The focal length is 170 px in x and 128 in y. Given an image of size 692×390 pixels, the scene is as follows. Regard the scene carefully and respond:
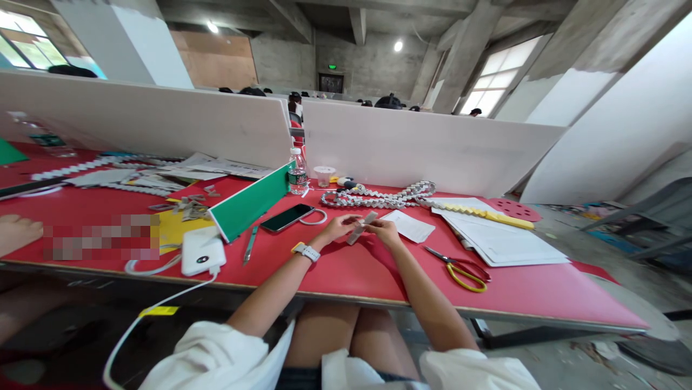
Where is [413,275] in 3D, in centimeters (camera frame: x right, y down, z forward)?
(12.6, 20.8, 33.6)

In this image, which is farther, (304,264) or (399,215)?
(399,215)

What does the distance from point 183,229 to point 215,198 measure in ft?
0.512

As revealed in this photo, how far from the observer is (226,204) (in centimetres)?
37.6

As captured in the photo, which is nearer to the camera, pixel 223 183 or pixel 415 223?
pixel 415 223

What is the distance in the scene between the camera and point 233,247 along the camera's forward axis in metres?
0.418

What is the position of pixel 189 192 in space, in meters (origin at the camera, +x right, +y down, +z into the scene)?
(-0.549, -0.018, 0.583)

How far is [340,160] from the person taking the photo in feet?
2.386

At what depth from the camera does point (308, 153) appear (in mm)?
719

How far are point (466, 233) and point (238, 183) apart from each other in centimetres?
83.4

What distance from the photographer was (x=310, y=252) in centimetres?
36.4

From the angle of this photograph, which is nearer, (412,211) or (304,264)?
(304,264)

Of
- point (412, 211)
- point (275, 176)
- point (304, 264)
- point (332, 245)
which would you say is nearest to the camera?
point (304, 264)

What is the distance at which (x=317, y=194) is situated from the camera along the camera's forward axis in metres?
0.670

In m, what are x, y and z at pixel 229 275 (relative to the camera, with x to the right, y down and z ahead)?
(-0.253, 0.222, 0.358)

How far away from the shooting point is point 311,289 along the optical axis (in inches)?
13.39

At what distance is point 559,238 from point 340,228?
2.588 metres

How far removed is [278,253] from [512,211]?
60.29 inches

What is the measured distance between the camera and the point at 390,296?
347 mm

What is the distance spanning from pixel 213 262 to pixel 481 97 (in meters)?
6.473

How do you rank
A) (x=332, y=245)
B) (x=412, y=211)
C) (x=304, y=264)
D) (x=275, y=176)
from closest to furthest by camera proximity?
(x=304, y=264)
(x=332, y=245)
(x=275, y=176)
(x=412, y=211)

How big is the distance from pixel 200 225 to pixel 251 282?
28.1cm

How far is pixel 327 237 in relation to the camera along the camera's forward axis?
15.66 inches
